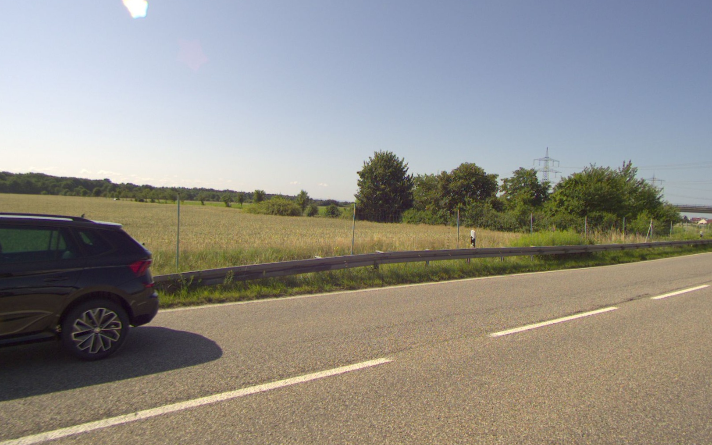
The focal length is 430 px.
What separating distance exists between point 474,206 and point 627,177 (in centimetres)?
1858

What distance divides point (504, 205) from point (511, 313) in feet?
135

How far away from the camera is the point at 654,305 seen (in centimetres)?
883

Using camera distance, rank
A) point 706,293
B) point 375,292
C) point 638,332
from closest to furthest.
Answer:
1. point 638,332
2. point 375,292
3. point 706,293

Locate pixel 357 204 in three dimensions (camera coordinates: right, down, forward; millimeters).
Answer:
(171, -2559, 62396)

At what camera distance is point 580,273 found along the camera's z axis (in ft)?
45.0

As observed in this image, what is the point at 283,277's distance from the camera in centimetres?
951

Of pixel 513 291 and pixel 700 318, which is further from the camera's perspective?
pixel 513 291

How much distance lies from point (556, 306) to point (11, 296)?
8.48 meters

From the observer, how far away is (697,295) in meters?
10.0

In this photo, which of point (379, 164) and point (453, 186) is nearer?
point (453, 186)

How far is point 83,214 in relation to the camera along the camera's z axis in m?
35.1

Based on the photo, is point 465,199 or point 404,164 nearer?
point 465,199

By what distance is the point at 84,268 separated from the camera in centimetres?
484

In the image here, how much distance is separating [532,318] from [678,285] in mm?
6805

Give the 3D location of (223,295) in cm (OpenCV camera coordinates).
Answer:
(-173, 91, 553)

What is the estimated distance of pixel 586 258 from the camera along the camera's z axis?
59.5 feet

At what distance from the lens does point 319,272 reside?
1033cm

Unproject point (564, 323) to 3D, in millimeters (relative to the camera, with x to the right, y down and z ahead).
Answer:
(3314, 1554, 7053)

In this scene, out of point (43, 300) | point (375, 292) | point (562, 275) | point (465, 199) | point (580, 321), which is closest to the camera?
point (43, 300)

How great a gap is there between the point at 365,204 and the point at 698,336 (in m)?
57.8

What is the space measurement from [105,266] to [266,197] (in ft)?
231

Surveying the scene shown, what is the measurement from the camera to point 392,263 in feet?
40.2
